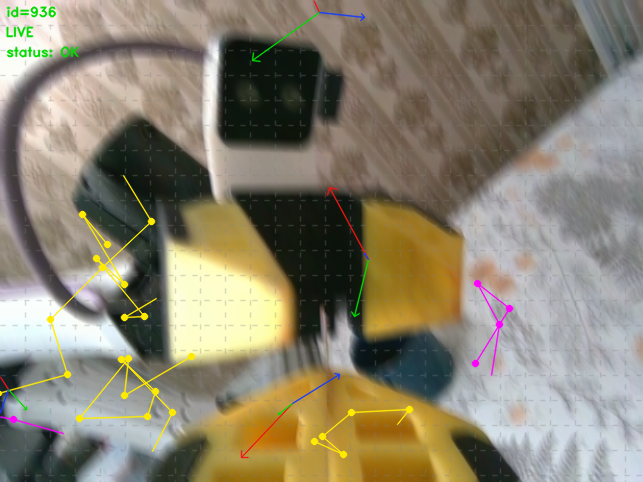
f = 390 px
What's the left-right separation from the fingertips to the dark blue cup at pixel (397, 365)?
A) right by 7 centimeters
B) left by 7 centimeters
A)
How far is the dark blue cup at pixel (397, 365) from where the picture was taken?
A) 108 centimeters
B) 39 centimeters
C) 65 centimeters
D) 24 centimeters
B)
